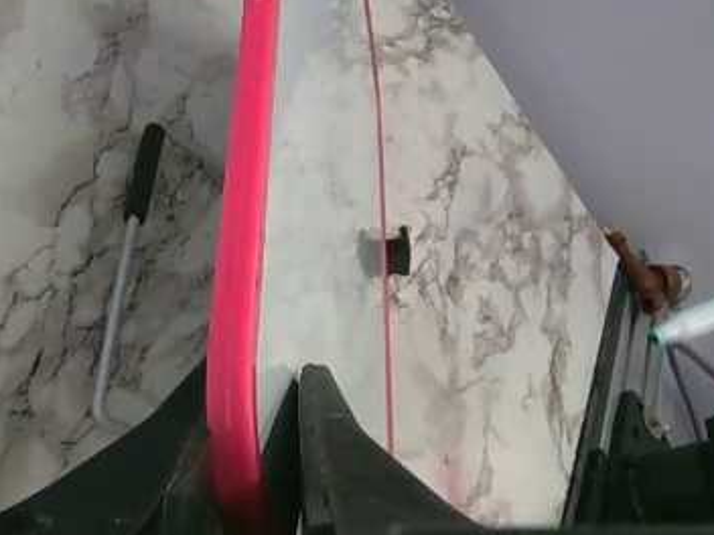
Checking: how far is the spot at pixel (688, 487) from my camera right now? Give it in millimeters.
567 millimeters
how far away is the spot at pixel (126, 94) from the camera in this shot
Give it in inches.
14.8 inches
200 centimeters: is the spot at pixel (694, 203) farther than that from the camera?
no
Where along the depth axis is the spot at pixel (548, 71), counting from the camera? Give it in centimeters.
77.8 centimeters
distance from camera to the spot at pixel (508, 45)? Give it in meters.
0.779 meters
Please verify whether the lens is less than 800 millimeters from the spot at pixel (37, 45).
yes
